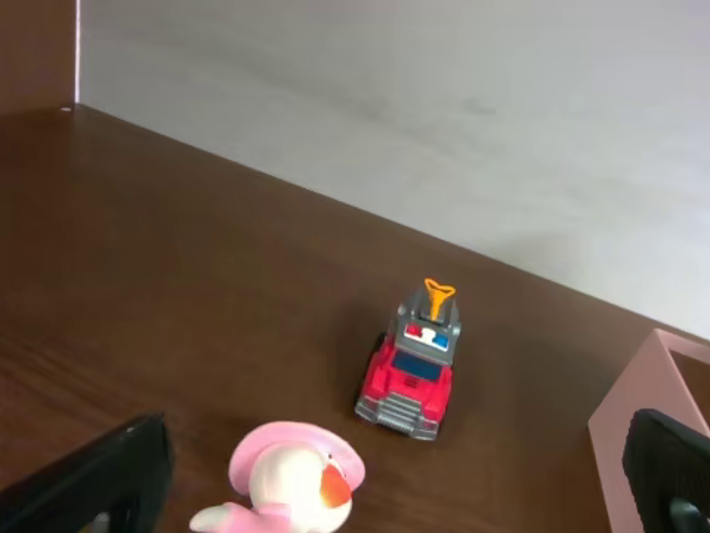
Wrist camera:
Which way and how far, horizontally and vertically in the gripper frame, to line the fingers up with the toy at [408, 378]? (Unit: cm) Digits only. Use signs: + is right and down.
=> (0.5, 13.0)
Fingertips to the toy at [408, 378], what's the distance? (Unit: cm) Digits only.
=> 22.0
